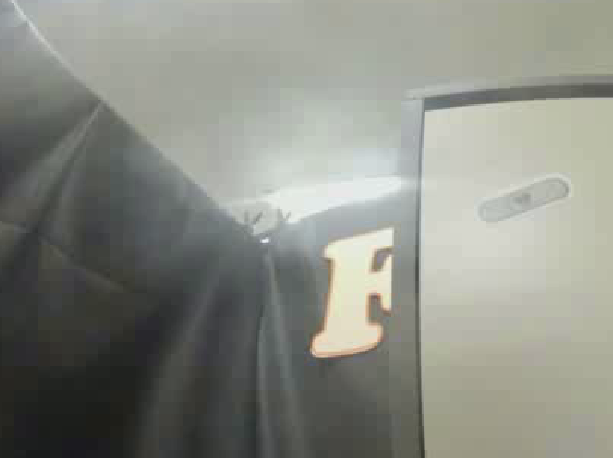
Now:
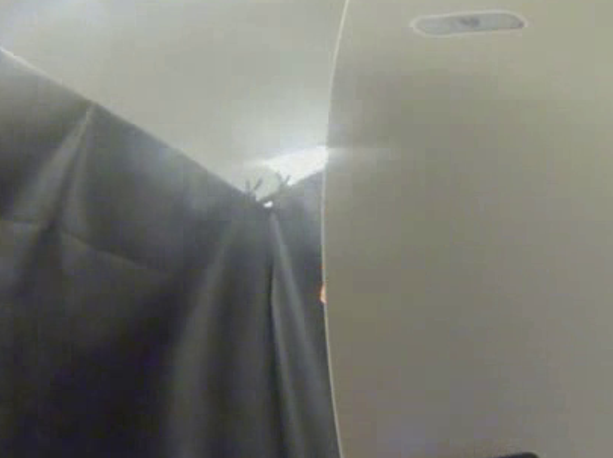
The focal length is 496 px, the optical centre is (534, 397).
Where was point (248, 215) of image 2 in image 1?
[243, 250]
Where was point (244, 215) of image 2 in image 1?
[239, 250]
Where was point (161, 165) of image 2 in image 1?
[162, 185]
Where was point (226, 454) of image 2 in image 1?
out of view
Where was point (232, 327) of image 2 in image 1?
[214, 367]
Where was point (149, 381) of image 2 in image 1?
[123, 417]
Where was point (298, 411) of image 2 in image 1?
out of view
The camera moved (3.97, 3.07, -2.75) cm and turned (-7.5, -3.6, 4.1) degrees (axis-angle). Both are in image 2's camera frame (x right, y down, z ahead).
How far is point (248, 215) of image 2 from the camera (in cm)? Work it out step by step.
Same point in image 1: (243, 250)
Lens distortion: too large to triangulate
Depth ≈ 90.0 cm
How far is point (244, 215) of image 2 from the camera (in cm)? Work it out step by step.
Same point in image 1: (239, 250)
Lens distortion: too large to triangulate
Depth ≈ 88.1 cm
